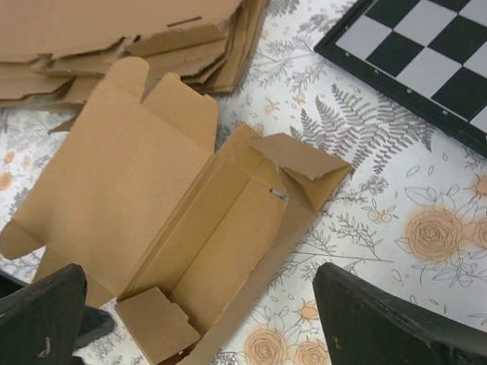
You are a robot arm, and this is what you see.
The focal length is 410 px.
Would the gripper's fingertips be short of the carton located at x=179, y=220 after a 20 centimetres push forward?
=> no
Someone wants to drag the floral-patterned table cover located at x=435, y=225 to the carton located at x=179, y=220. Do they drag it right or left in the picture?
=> left
